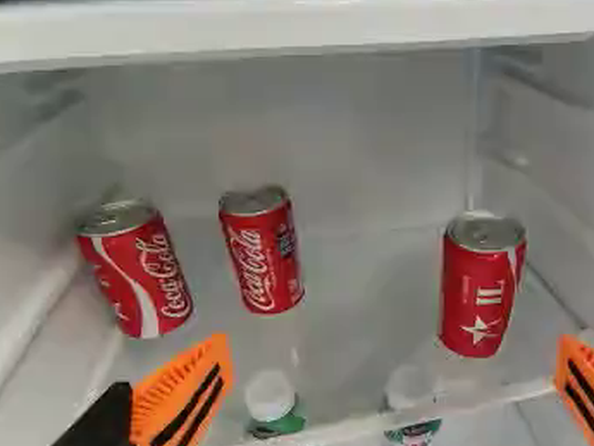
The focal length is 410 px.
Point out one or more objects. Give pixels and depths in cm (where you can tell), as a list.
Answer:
- shelf [343, 427]
- end can [136, 269]: 33.9 cm
- lone can [484, 284]: 25.5 cm

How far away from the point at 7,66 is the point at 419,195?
39.9cm

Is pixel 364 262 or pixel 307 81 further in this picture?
pixel 364 262

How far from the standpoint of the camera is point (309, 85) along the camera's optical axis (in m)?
0.435

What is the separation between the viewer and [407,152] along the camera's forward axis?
0.463m

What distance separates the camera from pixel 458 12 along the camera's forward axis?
15.4 centimetres

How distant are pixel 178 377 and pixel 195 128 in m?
0.333

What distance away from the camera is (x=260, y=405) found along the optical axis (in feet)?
1.116

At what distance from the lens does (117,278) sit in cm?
34.0

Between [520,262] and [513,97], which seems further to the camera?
[513,97]

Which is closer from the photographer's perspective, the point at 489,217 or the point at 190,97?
the point at 489,217

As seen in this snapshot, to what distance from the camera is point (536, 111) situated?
331 millimetres

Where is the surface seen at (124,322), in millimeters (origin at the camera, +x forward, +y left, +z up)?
(365, 134, -82)

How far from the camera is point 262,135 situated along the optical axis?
1.490 feet

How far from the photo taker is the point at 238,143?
45.6 cm

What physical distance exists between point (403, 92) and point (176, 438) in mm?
393

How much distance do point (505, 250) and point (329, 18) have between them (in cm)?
17.5

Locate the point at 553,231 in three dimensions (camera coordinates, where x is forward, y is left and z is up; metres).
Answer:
(0.327, -0.226, -0.007)
